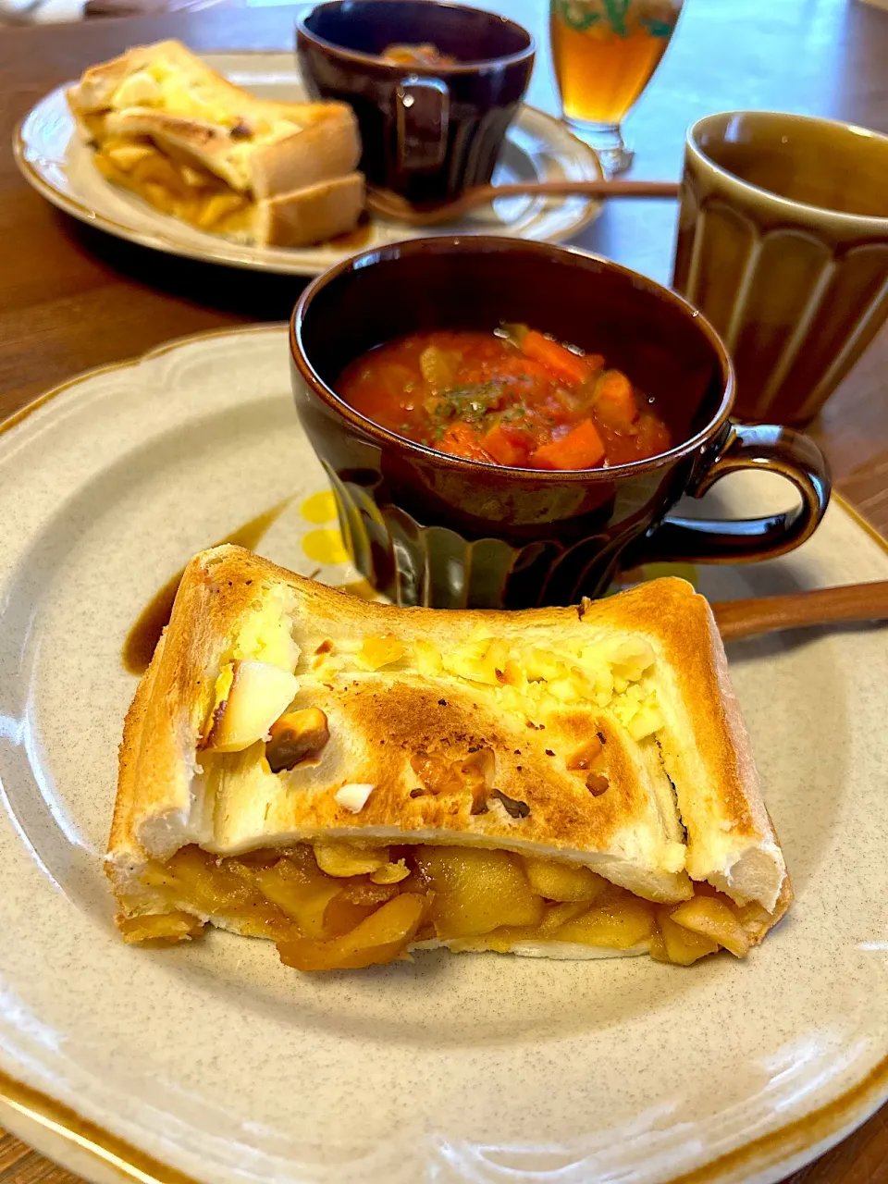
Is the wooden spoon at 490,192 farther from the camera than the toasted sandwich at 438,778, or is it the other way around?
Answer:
wooden spoon
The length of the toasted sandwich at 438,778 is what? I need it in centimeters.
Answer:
14.1
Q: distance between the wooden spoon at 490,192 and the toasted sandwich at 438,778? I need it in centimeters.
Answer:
29.3
